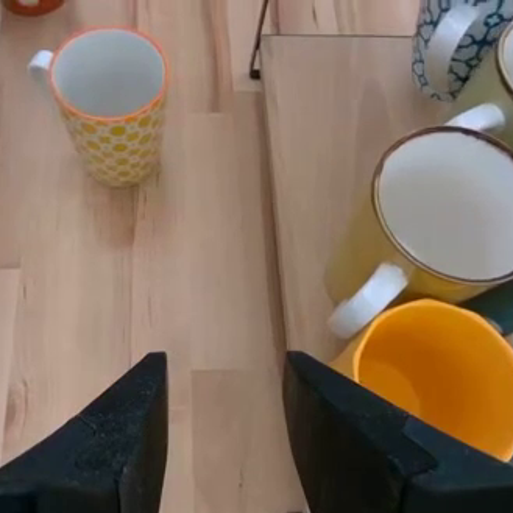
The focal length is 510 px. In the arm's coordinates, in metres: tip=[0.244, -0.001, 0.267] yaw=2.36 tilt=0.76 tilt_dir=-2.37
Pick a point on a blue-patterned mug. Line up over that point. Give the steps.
Blue-patterned mug: at (462, 24)
Going straight down, the gripper lands at: (187, 459)
Gap right in the picture ≈ 0.174 m
Gap up in the picture ≈ 0.260 m
Picture right, in the arm's axes = (cos(yaw), sin(yaw)) = (cos(2.36), sin(2.36)) = (-0.710, 0.704)
Picture up, in the arm's axes = (-sin(yaw), cos(yaw)) = (-0.704, -0.710)
Move = gap right × picture right + gap up × picture up = 0.174 × (-0.710, 0.704) + 0.260 × (-0.704, -0.710) = (-0.307, -0.062) m
Target = tip + move = (0.244, -0.001) + (-0.307, -0.062) = (-0.063, -0.063) m
Distance to move = √((-0.307)² + (-0.062)²) = 0.313 m
Lined up already (within 0.02 m)? 0.313 ≥ 0.02, so no
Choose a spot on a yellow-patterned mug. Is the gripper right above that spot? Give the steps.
Yellow-patterned mug: at (105, 72)
Going straight down, the gripper lands at: (187, 459)
Gap right in the picture ≈ -0.069 m
Gap up in the picture ≈ 0.278 m
Picture right, in the arm's axes = (cos(yaw), sin(yaw)) = (cos(2.36), sin(2.36)) = (-0.710, 0.704)
Picture up, in the arm's axes = (-sin(yaw), cos(yaw)) = (-0.704, -0.710)
Move = gap right × picture right + gap up × picture up = -0.069 × (-0.710, 0.704) + 0.278 × (-0.704, -0.710) = (-0.147, -0.246) m
Target = tip + move = (0.244, -0.001) + (-0.147, -0.246) = (0.097, -0.247) m
Distance to move = √((-0.147)² + (-0.246)²) = 0.287 m
Lined up (within 0.02 m)? 0.287 ≥ 0.02, so no
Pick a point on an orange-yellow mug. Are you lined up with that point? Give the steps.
Orange-yellow mug: at (428, 357)
Going straight down, the gripper lands at: (187, 459)
Gap right in the picture ≈ 0.143 m
Gap up in the picture ≈ 0.053 m
Picture right, in the arm's axes = (cos(yaw), sin(yaw)) = (cos(2.36), sin(2.36)) = (-0.710, 0.704)
Picture up, in the arm's axes = (-sin(yaw), cos(yaw)) = (-0.704, -0.710)
Move = gap right × picture right + gap up × picture up = 0.143 × (-0.710, 0.704) + 0.053 × (-0.704, -0.710) = (-0.139, 0.063) m
Target = tip + move = (0.244, -0.001) + (-0.139, 0.063) = (0.105, 0.062) m
Distance to move = √((-0.139)² + 0.063²) = 0.153 m
Lined up (within 0.02 m)? 0.153 ≥ 0.02, so no
